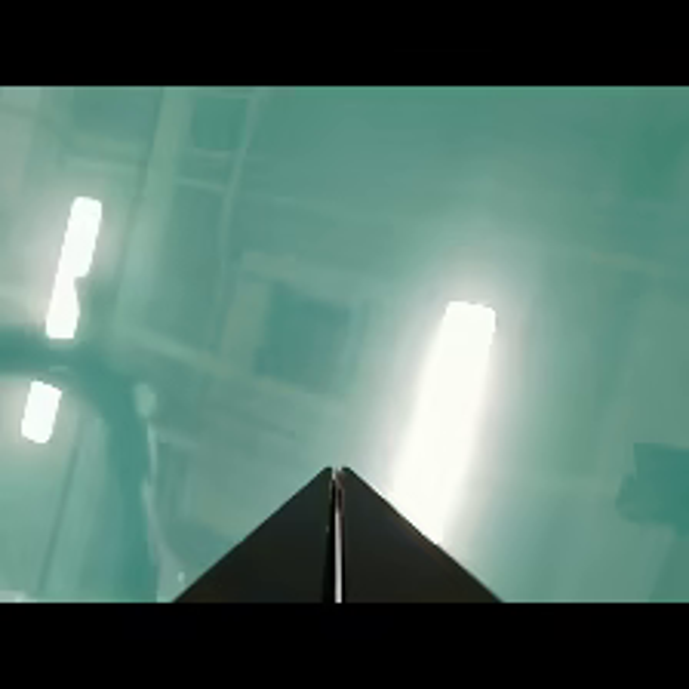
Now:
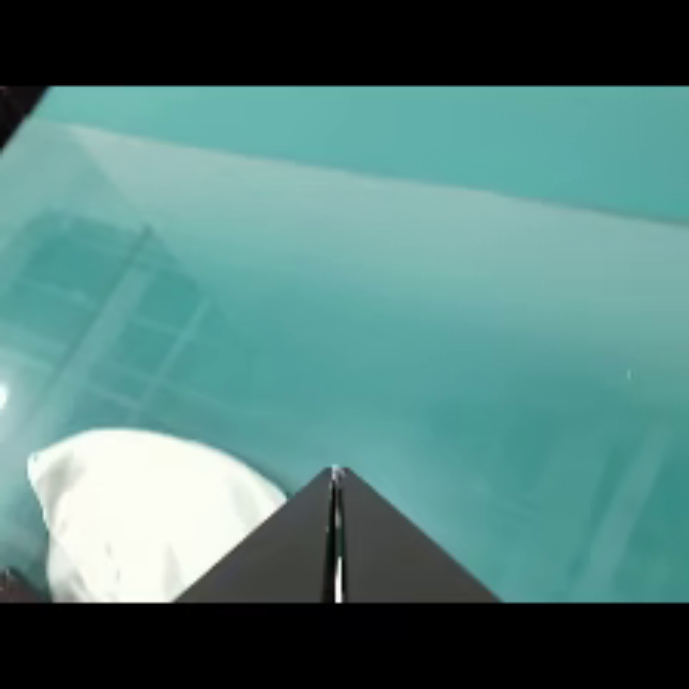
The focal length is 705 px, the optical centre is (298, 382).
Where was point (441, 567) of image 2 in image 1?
on the gripper
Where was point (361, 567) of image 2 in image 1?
on the gripper
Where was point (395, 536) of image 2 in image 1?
on the gripper
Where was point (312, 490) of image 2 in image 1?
on the gripper
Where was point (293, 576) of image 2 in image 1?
on the gripper
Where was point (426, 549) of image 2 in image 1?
on the gripper
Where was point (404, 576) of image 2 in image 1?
on the gripper
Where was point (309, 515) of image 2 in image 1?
on the gripper
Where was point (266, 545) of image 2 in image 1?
on the gripper
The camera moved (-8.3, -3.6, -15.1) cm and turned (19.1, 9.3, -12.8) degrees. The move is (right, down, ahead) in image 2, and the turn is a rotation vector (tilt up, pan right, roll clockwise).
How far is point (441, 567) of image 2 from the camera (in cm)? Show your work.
Same point in image 1: it moves with the camera, so can't triangulate
Depth by eye ≈ 11.9 cm
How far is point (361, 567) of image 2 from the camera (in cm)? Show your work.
Same point in image 1: it moves with the camera, so can't triangulate
Depth by eye ≈ 12.8 cm
